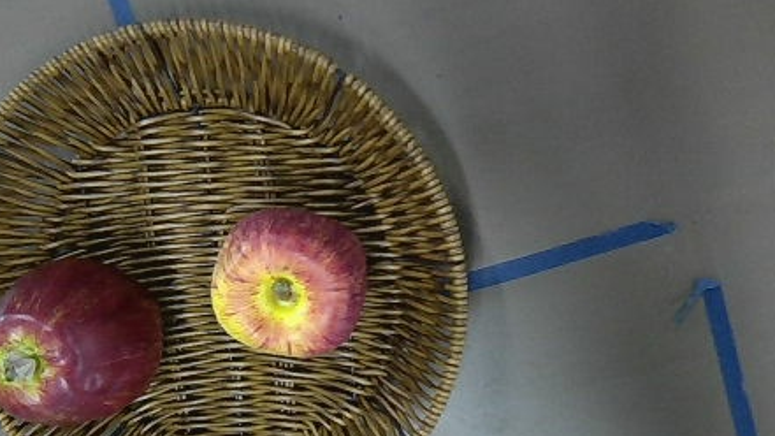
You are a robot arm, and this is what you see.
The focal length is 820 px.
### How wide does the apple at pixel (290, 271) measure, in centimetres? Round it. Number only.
7

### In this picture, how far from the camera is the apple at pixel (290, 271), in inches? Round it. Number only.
14

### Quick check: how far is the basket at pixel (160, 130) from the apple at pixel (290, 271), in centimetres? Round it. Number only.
12

